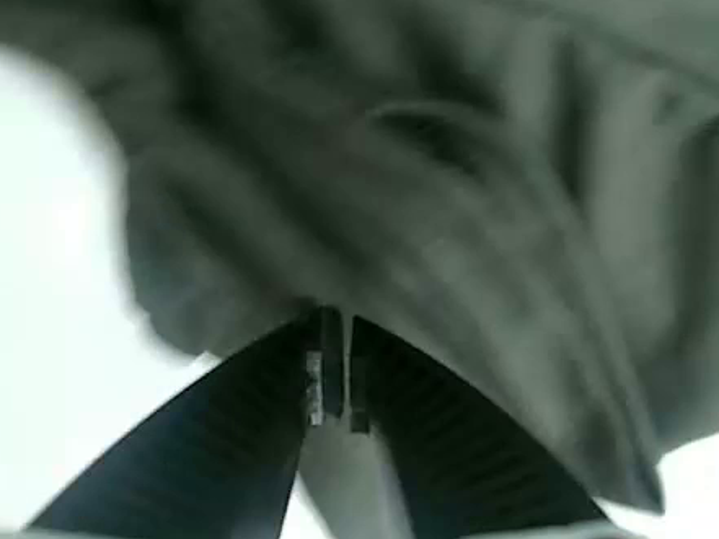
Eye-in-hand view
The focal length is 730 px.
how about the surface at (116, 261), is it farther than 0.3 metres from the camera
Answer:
No.
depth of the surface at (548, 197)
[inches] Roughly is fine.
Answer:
Roughly 5 inches.
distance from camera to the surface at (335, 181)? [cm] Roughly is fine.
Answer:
Roughly 13 centimetres.
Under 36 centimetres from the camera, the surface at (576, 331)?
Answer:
Yes.
